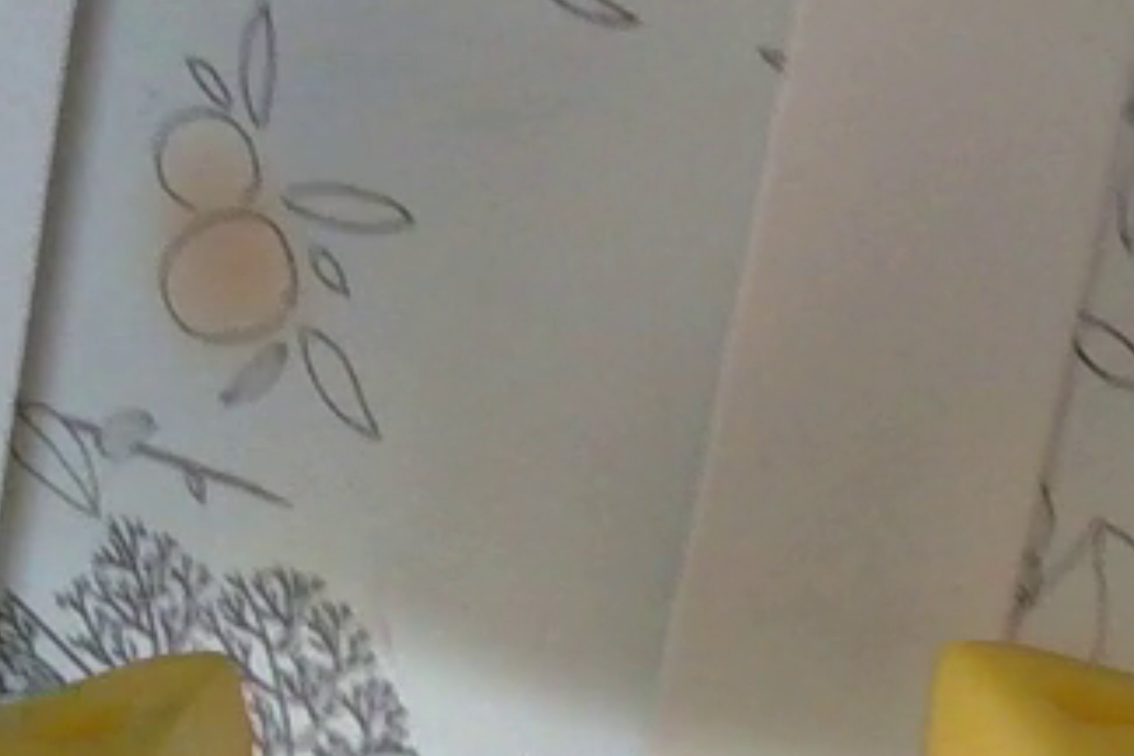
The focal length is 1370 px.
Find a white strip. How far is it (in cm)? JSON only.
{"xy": [946, 229], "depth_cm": 10.3}
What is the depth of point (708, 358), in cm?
10.8
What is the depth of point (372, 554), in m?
0.115
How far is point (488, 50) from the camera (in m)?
0.111
